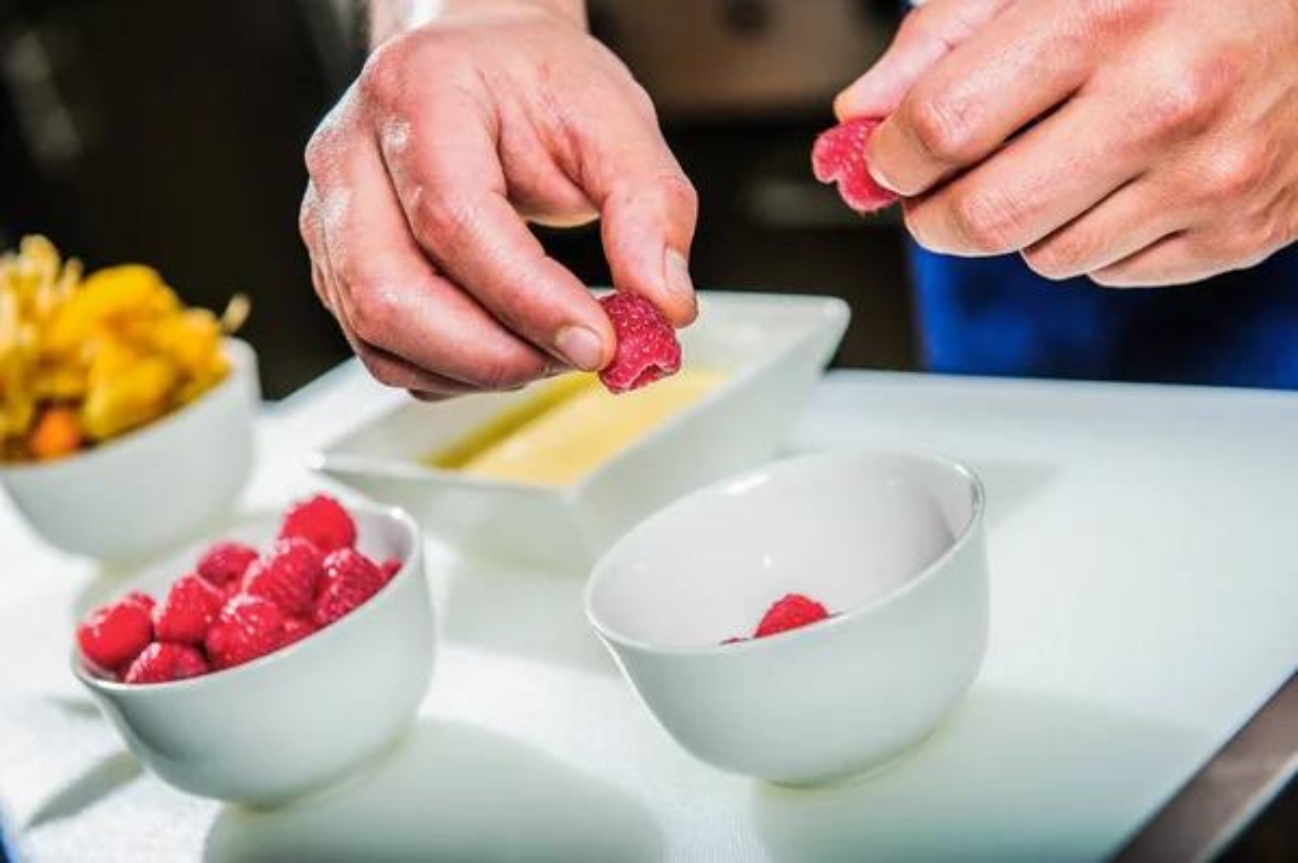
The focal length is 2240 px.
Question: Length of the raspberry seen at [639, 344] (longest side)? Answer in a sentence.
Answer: The longest side of the raspberry seen at [639, 344] is approximately 2.3 centimetres.

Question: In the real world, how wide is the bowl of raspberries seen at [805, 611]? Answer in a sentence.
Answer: The physical width of the bowl of raspberries seen at [805, 611] comes out to 9.3 centimetres.

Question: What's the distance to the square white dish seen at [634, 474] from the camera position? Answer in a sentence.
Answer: In this image, the depth of the square white dish seen at [634, 474] is roughly 65.3 centimetres.

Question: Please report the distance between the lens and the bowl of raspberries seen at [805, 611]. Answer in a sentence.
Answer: The estimated depth of the bowl of raspberries seen at [805, 611] from the camera is 55.3 centimetres.

